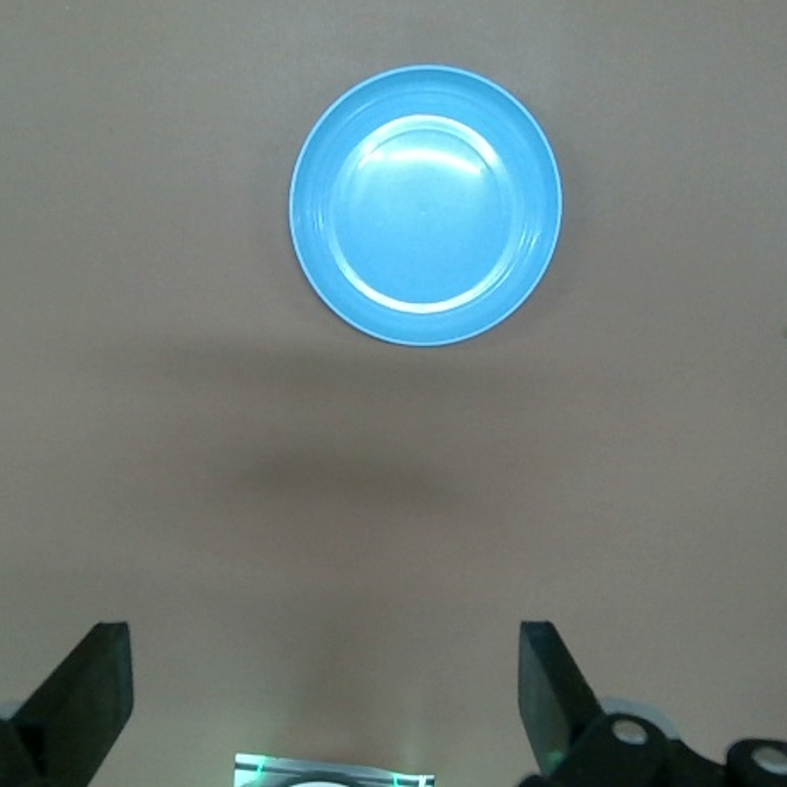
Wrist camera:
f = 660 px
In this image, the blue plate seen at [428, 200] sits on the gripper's right.
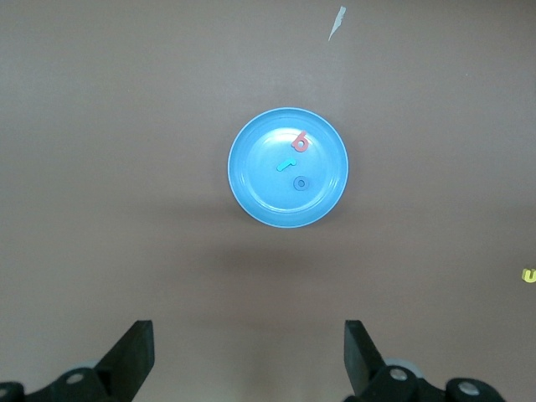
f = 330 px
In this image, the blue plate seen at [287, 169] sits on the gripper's right.
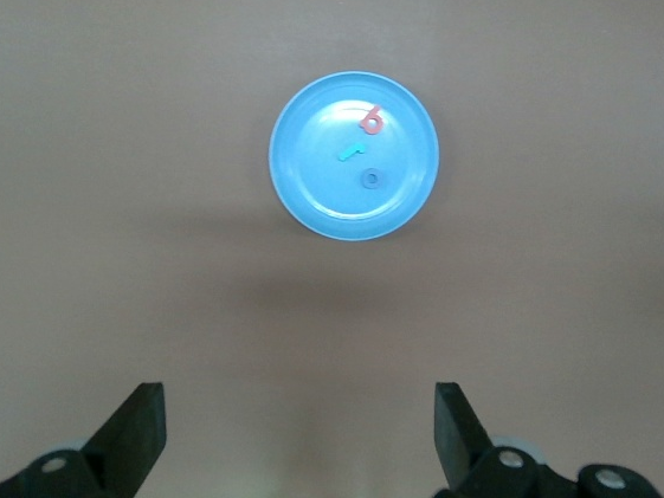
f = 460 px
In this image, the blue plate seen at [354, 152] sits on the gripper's right.
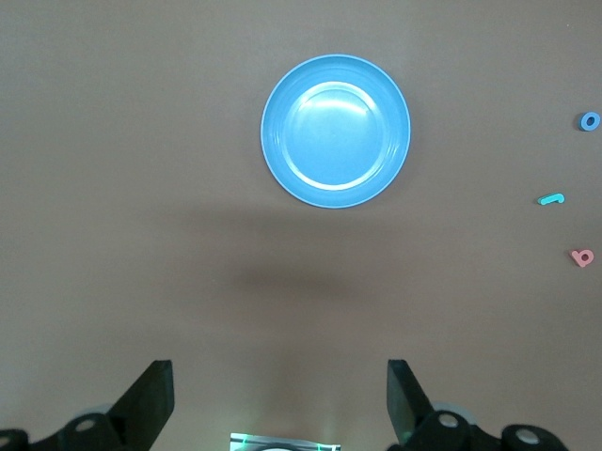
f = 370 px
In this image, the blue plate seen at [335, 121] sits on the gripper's right.
